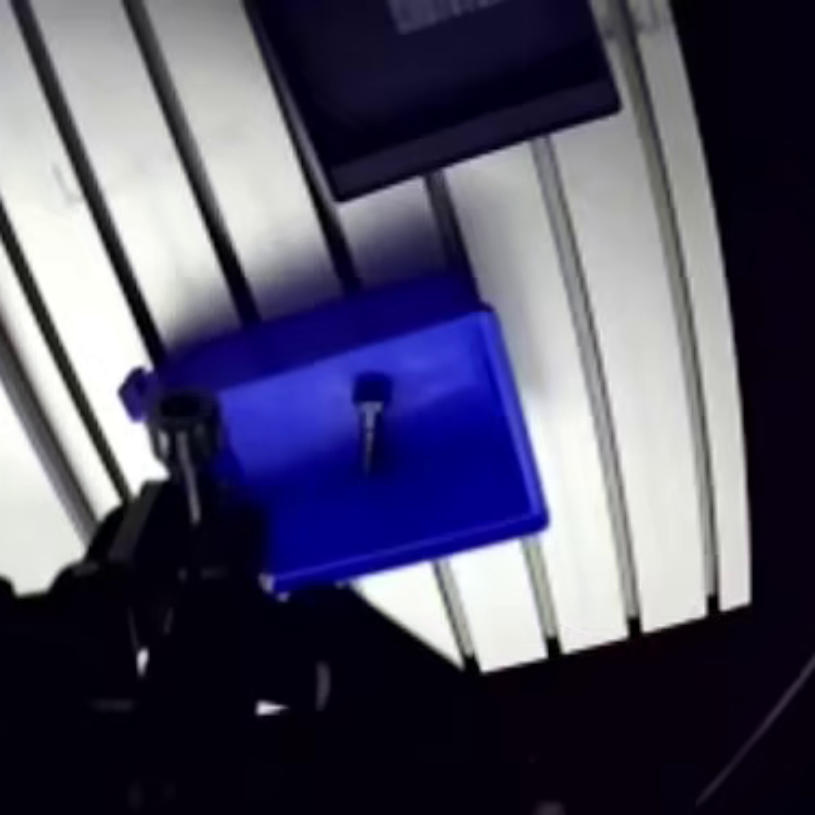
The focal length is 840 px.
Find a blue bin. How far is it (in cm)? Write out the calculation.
Pixel: (447, 497)
Opposite edges: (298, 316), (368, 573)
Size in the image = sqrt((368 - 298)**2 + (573 - 316)**2) = 266 px
Actual size ~ 11.6 cm
Depth = focal length * actual size / size in the image = 840 * 11.6 / 266 = 36.6 cm
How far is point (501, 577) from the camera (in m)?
0.447
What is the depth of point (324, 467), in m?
0.417
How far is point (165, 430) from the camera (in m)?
0.161
